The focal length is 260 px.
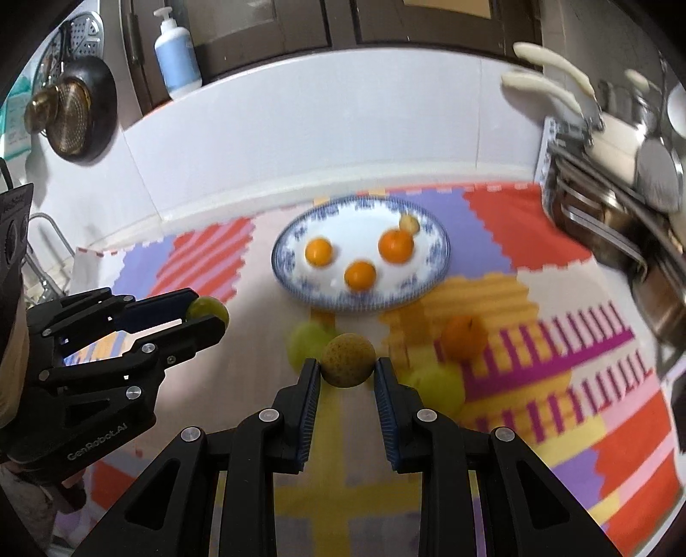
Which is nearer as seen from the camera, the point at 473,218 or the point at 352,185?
the point at 473,218

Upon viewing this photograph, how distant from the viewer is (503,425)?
0.547 feet

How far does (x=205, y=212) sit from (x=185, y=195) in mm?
54

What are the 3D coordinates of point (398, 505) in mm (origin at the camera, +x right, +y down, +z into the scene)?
(37, 149, 141)

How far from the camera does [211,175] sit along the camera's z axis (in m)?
0.366

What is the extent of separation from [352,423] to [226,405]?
115 millimetres

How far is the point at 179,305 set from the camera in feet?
0.456

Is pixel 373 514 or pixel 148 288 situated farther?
pixel 148 288

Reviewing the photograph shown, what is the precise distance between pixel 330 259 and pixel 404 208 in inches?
5.72

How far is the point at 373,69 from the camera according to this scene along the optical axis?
26.3 centimetres

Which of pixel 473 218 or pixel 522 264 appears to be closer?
pixel 522 264

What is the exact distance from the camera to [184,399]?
21.4 cm

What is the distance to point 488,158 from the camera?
0.361 meters

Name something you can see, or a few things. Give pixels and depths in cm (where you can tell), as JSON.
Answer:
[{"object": "small yellowish fruit", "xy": [410, 223], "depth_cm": 31.8}, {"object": "blue-rimmed plate", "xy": [440, 262], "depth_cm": 28.2}, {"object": "brownish speckled fruit", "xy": [348, 361], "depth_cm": 11.8}, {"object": "mat", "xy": [558, 433]}]

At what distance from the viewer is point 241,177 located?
37.8 centimetres

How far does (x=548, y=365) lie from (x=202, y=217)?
1.769 ft

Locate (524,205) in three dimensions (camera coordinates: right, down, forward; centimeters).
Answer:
(30.4, -15.3, 36.0)

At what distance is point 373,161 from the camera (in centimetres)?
37.5
